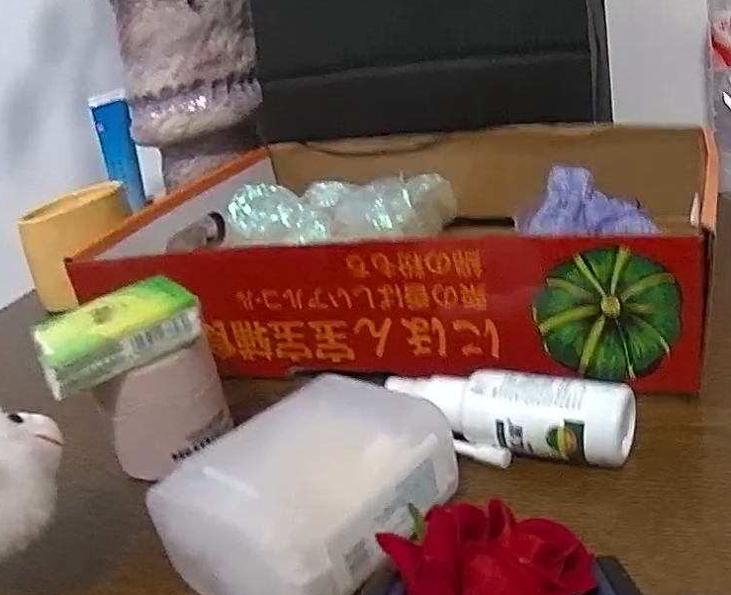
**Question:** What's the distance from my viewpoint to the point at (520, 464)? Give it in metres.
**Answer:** From the lens, the point at (520, 464) is about 0.261m away.

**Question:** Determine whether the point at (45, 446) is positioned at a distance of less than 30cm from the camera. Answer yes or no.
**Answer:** yes

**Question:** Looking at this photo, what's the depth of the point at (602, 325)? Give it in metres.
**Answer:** Along the camera's viewing axis, the point at (602, 325) is 0.280m out.

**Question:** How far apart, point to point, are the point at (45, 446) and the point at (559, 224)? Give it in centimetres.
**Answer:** The point at (45, 446) and the point at (559, 224) are 31.3cm apart.

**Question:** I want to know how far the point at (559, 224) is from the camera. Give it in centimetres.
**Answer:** The distance between the lens and the point at (559, 224) is 42.6cm.

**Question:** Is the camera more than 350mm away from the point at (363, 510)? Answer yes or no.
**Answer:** no

